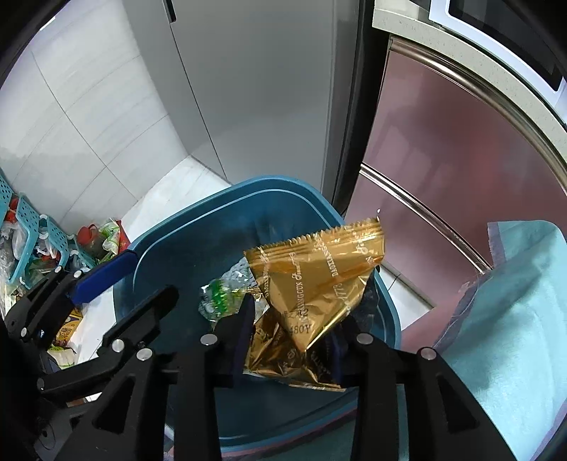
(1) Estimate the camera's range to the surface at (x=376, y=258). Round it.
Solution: 0.09 m
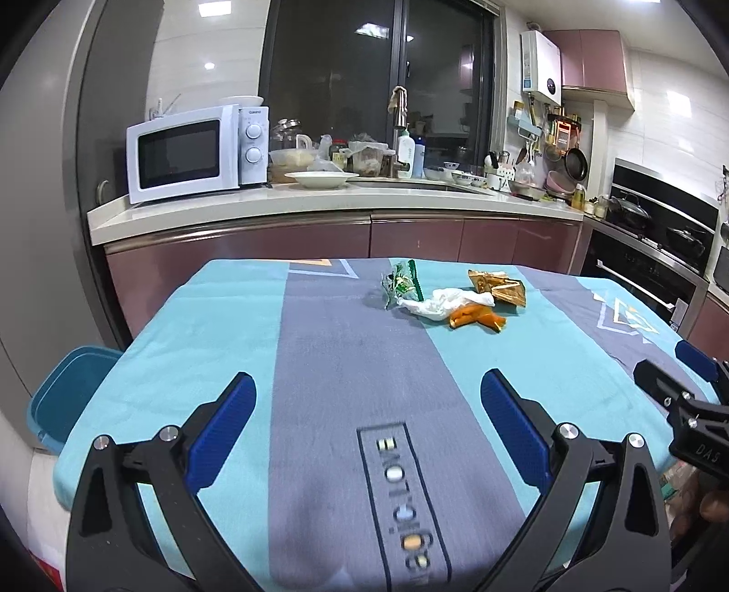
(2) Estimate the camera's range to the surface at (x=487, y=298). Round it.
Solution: 0.34 m
